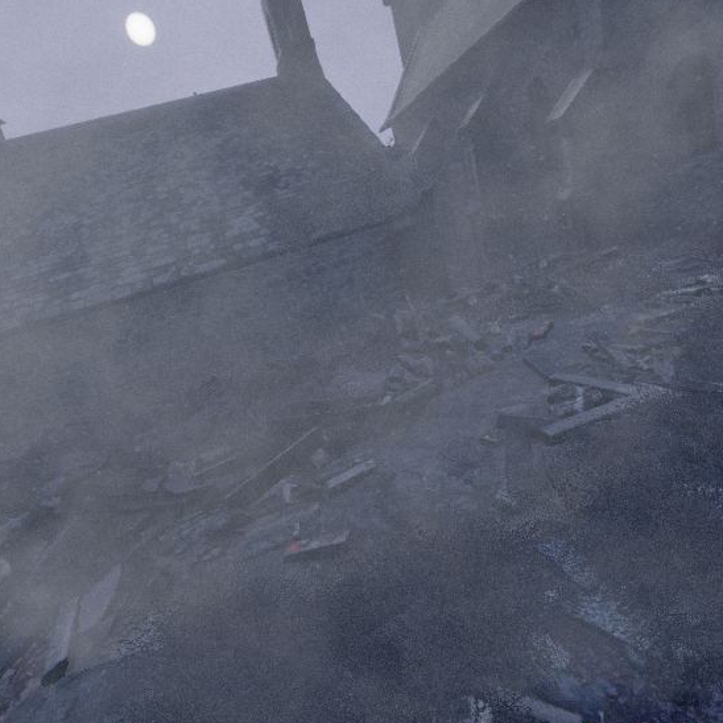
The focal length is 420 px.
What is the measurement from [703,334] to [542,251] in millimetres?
9308

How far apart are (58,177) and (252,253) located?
7.76 m

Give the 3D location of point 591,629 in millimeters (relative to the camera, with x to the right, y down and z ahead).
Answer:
(1488, 1734, 2910)

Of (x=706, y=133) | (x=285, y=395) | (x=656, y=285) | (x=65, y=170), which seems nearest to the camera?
(x=285, y=395)

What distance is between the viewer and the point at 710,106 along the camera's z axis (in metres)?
8.73

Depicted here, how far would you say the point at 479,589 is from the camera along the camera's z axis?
2.93m

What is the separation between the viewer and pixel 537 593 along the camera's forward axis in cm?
288

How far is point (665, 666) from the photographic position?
8.28 feet

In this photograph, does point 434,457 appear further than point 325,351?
No

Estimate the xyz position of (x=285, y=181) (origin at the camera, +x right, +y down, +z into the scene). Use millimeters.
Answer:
(-2323, -5501, 12480)

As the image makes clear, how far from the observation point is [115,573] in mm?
4388

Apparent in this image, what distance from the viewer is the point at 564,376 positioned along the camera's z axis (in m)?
5.81

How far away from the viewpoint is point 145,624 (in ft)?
11.4

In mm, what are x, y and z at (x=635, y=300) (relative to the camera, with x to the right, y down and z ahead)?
(5219, -1199, 8273)

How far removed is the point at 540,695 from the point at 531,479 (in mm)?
1744

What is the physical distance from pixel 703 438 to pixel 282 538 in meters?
4.15

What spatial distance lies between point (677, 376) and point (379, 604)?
444cm

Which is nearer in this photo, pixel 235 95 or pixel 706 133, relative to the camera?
pixel 706 133

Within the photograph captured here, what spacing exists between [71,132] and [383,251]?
1236 cm

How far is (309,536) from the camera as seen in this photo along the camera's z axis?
14.4 ft

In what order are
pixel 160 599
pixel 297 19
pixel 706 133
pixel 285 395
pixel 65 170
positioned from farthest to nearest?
pixel 297 19, pixel 65 170, pixel 706 133, pixel 285 395, pixel 160 599

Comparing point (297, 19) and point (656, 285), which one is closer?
point (656, 285)

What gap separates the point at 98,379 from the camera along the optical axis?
10.8 metres
